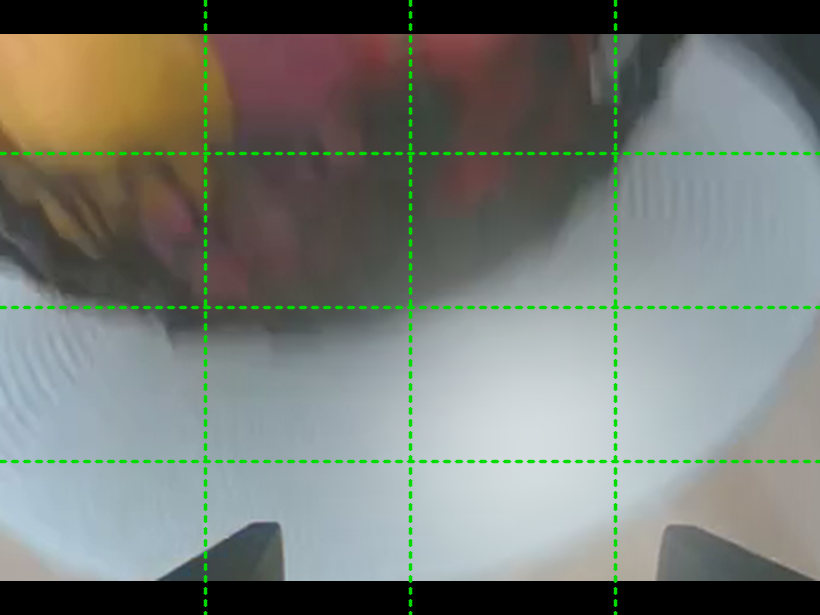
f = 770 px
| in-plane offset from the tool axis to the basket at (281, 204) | Left: 4.3 cm and up: 4.1 cm |
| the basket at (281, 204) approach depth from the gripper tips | 11.3 cm |
